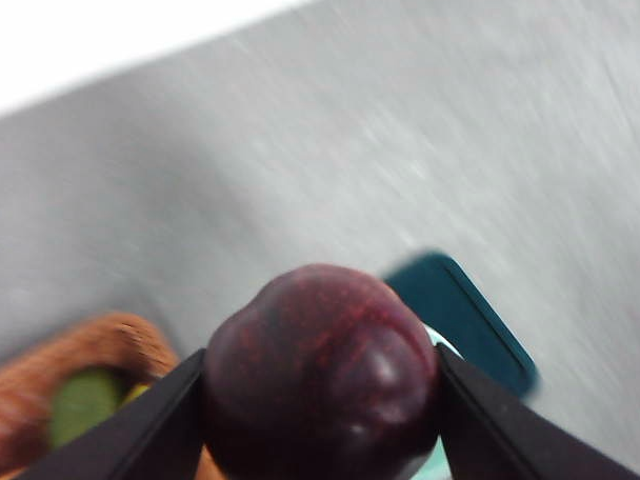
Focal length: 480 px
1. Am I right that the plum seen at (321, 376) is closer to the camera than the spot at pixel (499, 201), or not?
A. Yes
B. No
A
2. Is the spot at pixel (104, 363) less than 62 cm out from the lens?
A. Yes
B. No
A
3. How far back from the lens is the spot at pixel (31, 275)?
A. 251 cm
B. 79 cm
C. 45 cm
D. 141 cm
C
